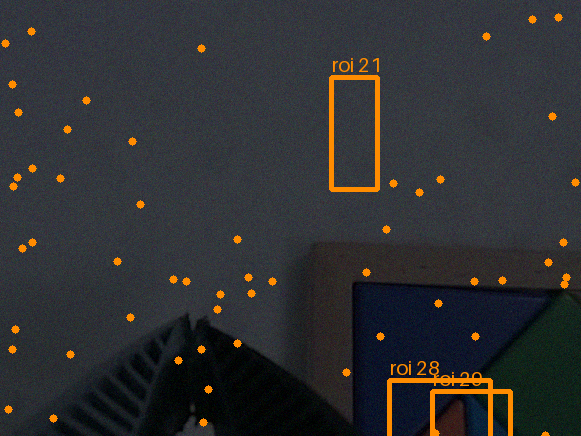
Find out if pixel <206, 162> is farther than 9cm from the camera Yes
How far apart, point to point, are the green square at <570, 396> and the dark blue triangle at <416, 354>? 3.2cm
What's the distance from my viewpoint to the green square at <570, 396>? 14.1cm
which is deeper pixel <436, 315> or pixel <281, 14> Pixel <281, 14>
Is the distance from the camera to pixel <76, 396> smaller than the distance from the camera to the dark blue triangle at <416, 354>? Yes
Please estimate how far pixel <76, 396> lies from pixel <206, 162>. 7.5cm
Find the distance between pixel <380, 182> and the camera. 16.2cm
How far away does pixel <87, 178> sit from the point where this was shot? 15.3cm
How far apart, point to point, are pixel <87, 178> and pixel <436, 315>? 8.8cm
